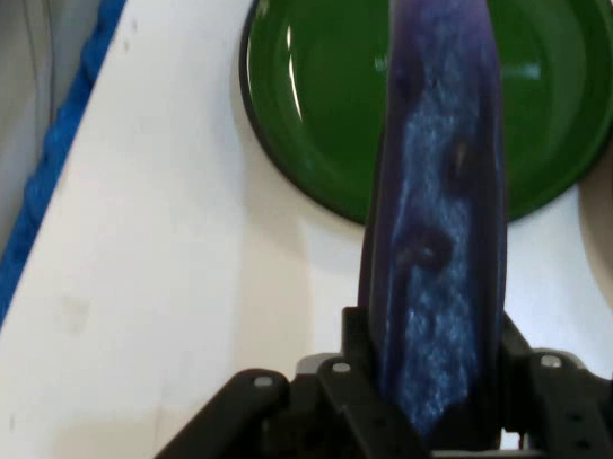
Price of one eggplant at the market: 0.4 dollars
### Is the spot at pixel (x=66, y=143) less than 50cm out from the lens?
No

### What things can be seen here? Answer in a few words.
Eggplant, green plate, black gripper, white table, blue edging

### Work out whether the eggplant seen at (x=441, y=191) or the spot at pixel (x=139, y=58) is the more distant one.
spot at pixel (x=139, y=58)

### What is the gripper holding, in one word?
Eggplant

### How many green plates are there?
There is one green plate.

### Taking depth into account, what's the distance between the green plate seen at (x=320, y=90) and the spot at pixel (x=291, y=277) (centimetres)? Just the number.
11.9

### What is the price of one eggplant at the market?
One eggplant costs 0.4 dollars.

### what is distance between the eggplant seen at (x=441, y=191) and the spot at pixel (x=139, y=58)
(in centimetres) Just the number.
33.3

